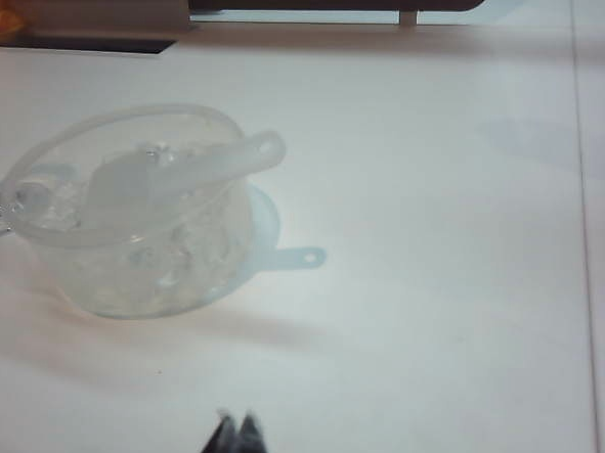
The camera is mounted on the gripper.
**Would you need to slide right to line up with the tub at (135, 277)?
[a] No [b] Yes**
a

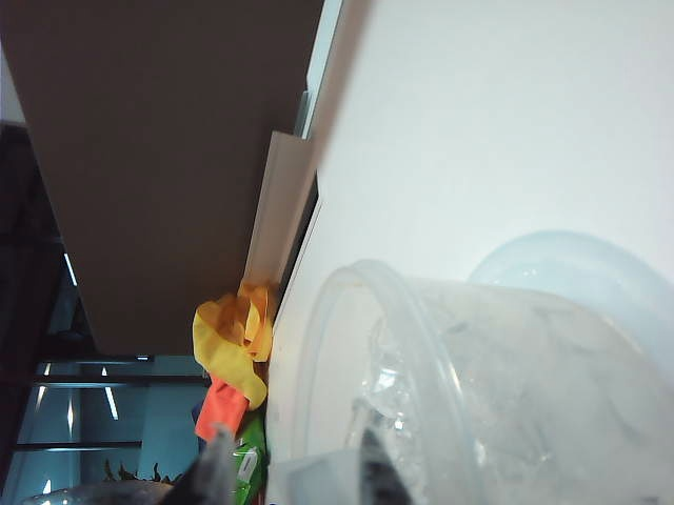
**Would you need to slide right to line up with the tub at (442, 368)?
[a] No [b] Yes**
b

